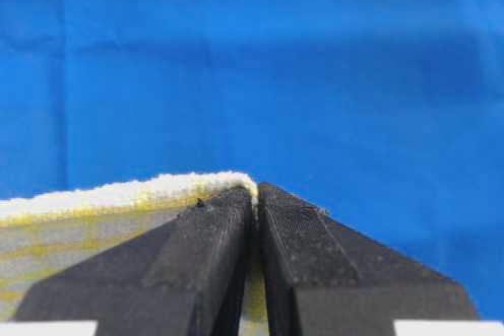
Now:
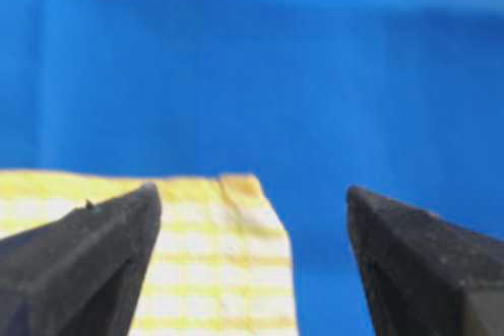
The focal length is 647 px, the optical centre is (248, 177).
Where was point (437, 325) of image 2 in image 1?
on the gripper
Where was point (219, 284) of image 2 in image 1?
out of view
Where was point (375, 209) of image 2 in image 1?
on the gripper
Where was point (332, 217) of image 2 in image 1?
out of view
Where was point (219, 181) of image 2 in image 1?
out of view
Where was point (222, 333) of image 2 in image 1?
out of view
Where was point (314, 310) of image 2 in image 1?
out of view
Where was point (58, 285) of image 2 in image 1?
on the gripper
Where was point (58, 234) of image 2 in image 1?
on the gripper
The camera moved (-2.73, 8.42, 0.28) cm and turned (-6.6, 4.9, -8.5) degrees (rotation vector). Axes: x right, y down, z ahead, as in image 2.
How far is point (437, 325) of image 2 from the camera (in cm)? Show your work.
Same point in image 1: it moves with the camera, so can't triangulate
Estimated depth: about 10.1 cm
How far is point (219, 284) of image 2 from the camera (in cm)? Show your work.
Same point in image 1: out of view, so can't triangulate
Estimated depth: about 26.5 cm
